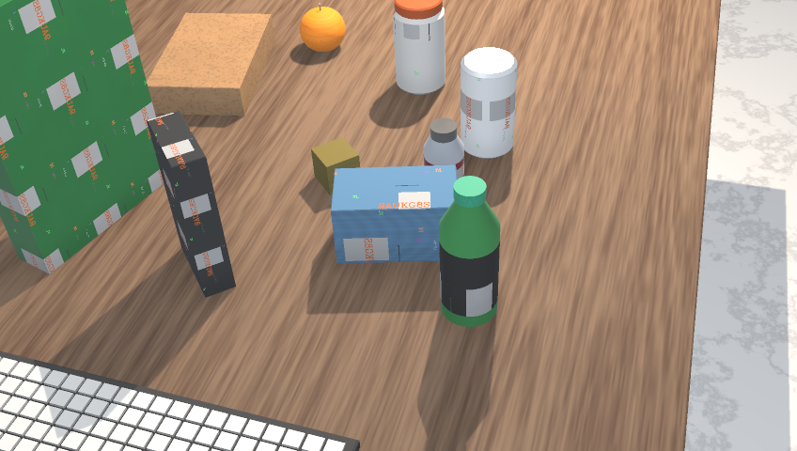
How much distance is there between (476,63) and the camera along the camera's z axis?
1.07 m

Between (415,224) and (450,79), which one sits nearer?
(415,224)

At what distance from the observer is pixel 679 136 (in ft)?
3.76

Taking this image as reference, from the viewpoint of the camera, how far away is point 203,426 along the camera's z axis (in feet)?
2.73

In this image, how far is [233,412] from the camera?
2.760 ft

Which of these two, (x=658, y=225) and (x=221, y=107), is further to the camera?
(x=221, y=107)

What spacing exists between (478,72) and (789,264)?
1.05 metres

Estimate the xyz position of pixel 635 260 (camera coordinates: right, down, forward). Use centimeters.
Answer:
(25.4, 3.8, 98.5)

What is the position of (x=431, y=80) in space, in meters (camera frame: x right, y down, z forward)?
(0.044, -0.193, 1.222)

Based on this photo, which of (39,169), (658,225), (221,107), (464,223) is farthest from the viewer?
(221,107)

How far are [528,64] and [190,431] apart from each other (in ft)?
2.36

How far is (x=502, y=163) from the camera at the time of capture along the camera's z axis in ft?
3.68

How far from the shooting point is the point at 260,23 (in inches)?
51.77

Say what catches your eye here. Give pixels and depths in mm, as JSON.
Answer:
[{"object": "jar", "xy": [419, 45], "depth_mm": 1184}, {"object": "box", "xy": [390, 212], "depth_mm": 952}]

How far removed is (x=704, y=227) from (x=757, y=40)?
31.26 inches

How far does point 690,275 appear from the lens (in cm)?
96.4

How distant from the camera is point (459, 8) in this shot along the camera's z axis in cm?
141.2

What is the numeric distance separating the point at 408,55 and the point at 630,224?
1.217 ft
